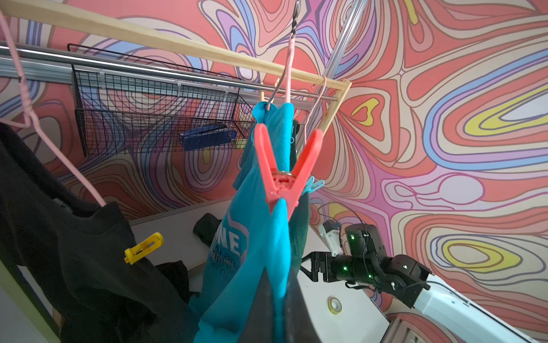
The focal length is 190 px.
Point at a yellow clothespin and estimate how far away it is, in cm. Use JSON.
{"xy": [136, 253], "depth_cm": 18.4}
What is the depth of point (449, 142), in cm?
55.1
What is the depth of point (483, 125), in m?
0.497
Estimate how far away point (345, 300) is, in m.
0.695
